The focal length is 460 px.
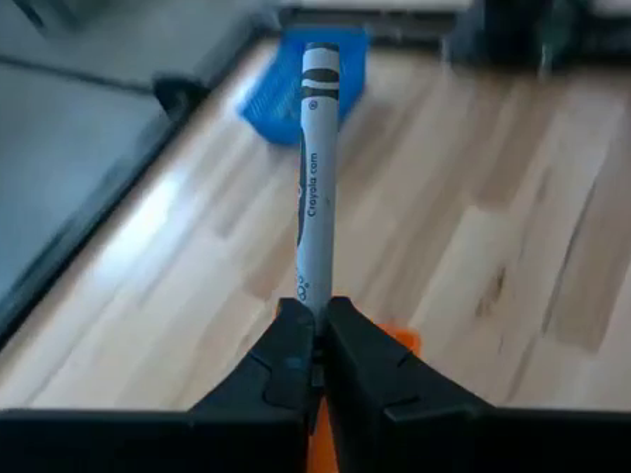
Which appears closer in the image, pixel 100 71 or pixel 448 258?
pixel 448 258

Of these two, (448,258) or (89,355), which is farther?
(89,355)

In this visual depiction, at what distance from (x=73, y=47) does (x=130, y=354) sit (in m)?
3.196

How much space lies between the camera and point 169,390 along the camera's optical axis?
1.391 feet

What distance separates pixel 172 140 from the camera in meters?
0.637

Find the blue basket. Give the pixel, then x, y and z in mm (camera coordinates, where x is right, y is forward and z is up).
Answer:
[278,99], at (-50, 590, 177)

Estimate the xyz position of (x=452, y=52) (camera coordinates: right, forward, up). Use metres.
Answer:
(0.158, 0.547, 0.213)

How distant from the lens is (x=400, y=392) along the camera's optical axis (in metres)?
0.064

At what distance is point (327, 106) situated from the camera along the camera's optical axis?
10.0 cm

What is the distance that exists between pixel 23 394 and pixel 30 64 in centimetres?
334.7

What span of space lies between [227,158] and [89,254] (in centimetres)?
21.6

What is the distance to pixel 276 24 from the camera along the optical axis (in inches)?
27.37

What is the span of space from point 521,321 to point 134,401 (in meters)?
0.356

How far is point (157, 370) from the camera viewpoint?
439mm

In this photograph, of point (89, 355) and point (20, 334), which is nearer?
point (89, 355)

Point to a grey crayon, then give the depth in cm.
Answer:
(314,171), 9.9 cm

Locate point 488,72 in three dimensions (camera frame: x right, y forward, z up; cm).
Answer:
(19.6, 54.4, 18.8)

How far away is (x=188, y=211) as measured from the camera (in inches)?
21.74

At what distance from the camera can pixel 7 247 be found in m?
1.977
